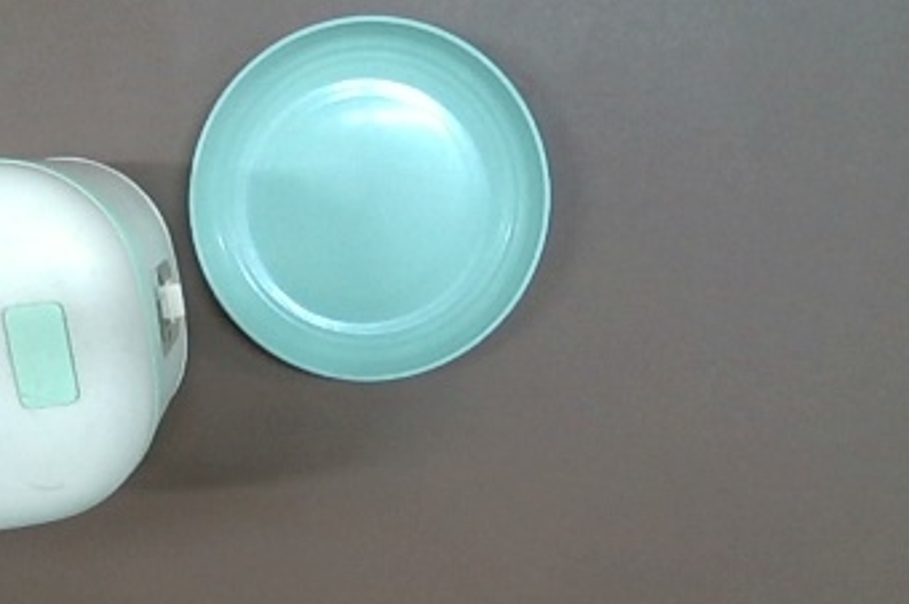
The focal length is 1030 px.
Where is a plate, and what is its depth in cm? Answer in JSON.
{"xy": [367, 167], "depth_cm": 58.2}
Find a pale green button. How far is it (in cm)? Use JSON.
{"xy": [36, 327], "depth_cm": 42.8}
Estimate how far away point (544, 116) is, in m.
0.575
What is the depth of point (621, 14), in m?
0.561
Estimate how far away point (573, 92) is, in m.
0.572
